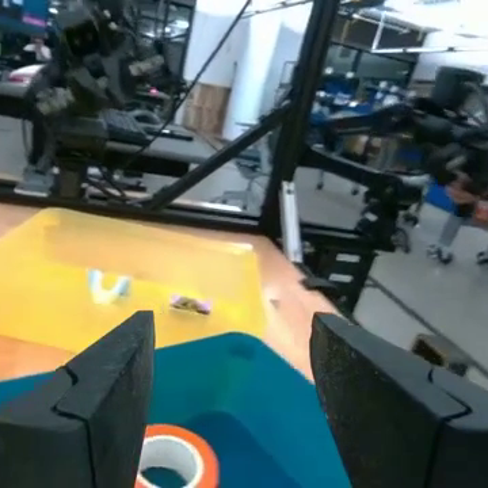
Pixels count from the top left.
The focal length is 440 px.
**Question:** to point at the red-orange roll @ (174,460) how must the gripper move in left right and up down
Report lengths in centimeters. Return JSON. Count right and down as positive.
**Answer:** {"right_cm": -2.0, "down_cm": 16.7}

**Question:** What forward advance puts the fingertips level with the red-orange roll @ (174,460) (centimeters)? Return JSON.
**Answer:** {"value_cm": 12.0}

